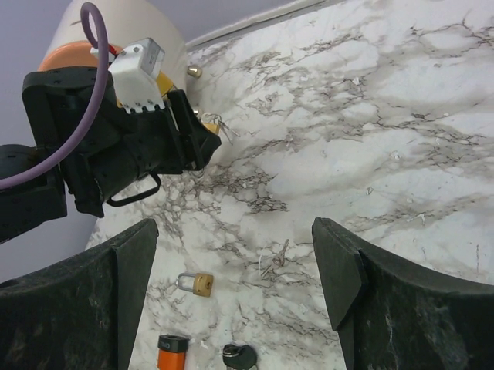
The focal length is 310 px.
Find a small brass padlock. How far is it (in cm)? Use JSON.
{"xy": [201, 288], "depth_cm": 41.7}
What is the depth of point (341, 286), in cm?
10.7
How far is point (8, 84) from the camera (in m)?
0.626
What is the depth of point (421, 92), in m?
0.324
